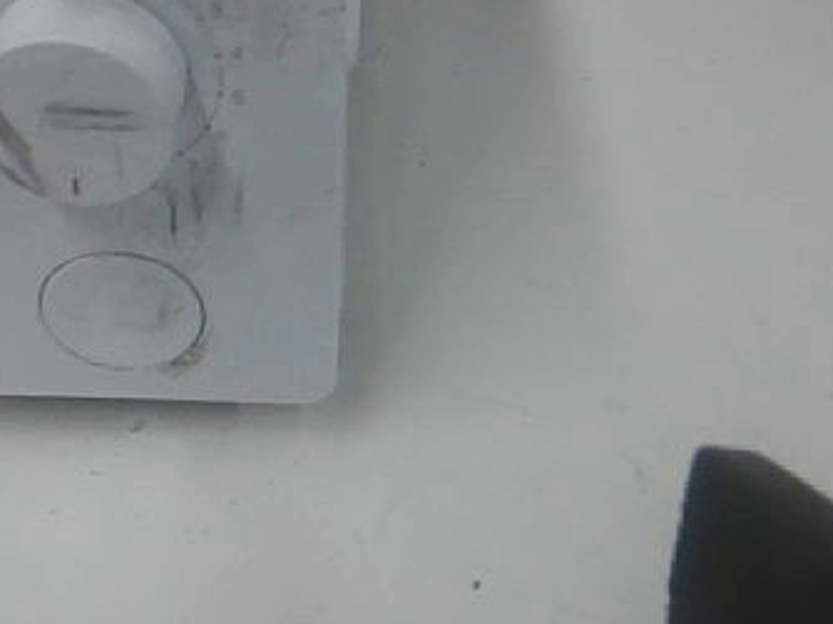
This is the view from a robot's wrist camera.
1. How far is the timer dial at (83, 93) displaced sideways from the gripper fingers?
left by 3.4cm
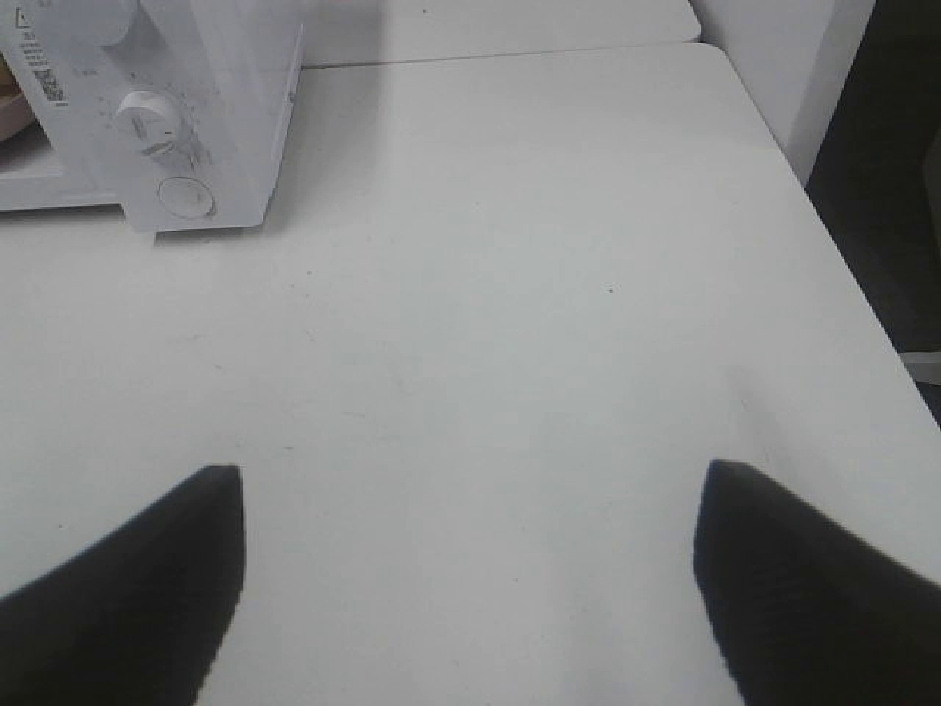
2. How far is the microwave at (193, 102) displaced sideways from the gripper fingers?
left by 16.1cm
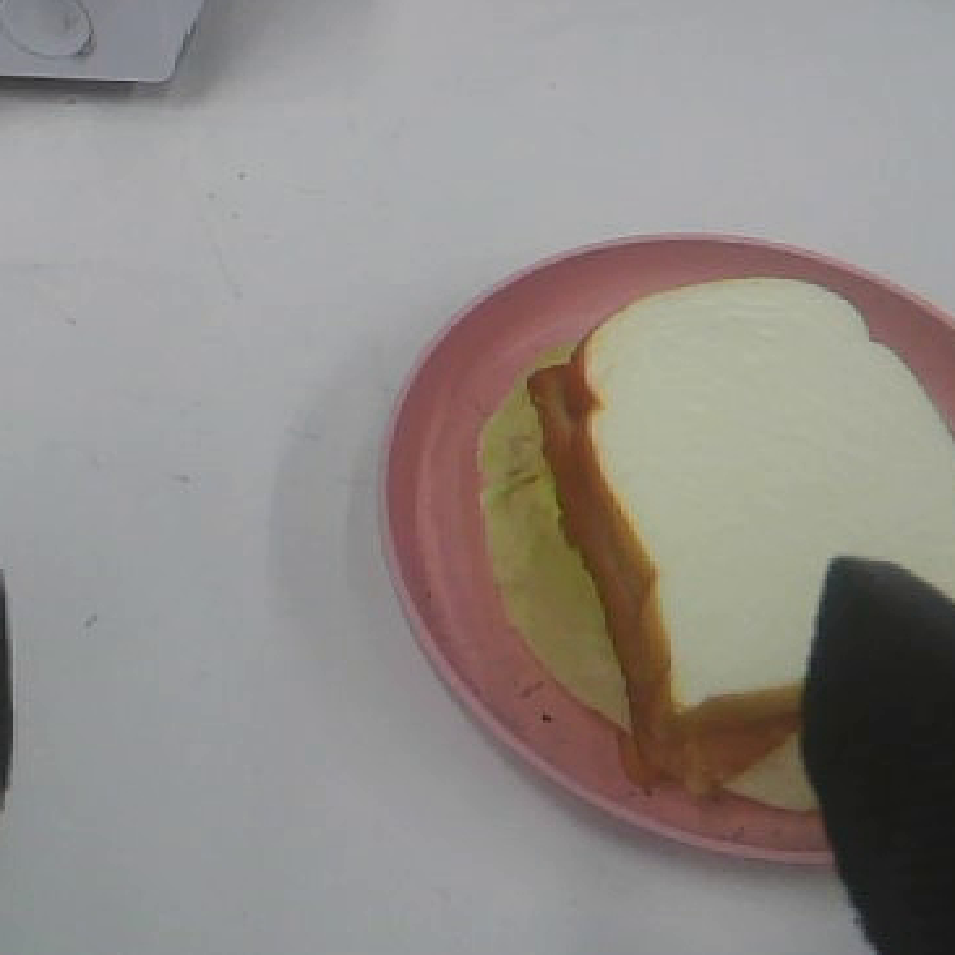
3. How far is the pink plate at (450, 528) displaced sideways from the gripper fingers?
right by 1.7cm
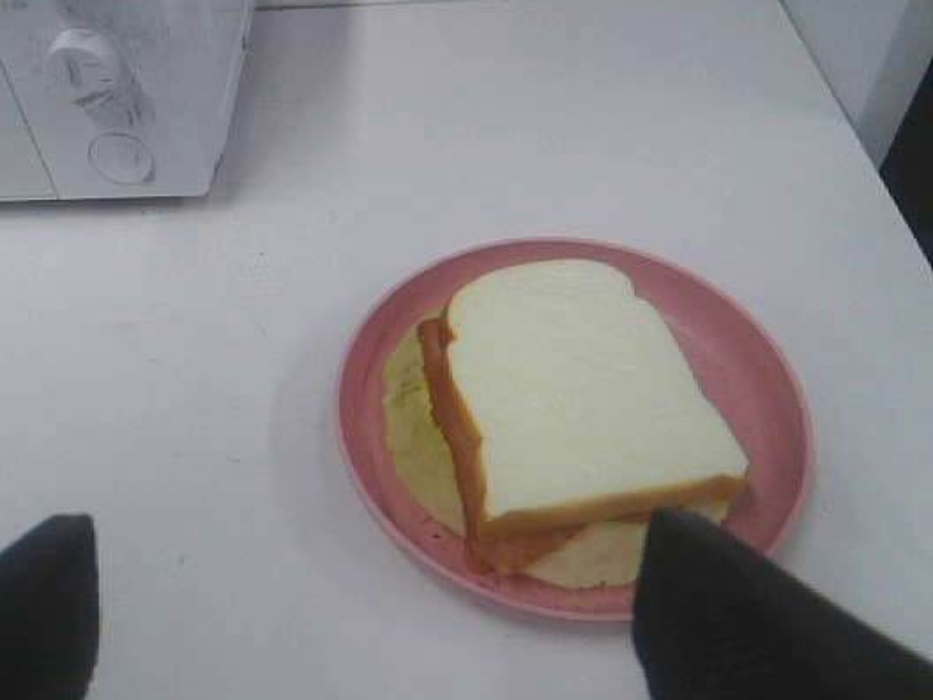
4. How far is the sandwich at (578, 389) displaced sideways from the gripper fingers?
right by 9.5cm
